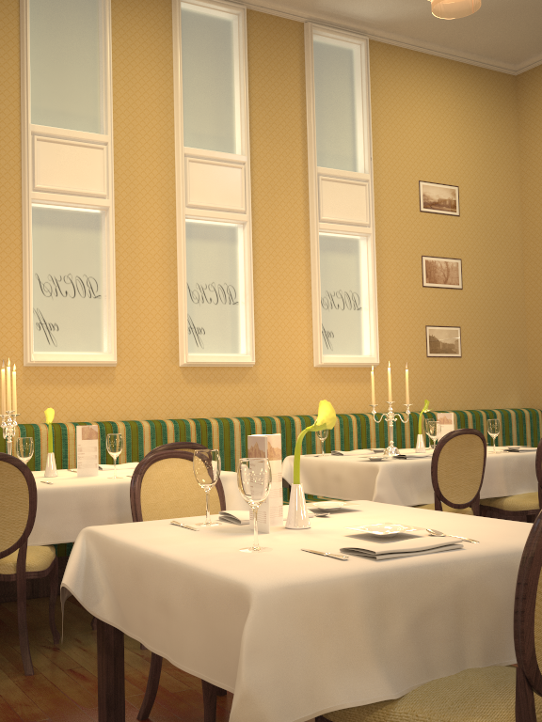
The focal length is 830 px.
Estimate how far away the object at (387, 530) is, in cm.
226.0
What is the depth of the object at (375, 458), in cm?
517.7
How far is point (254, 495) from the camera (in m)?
2.060
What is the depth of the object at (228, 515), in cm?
266.2
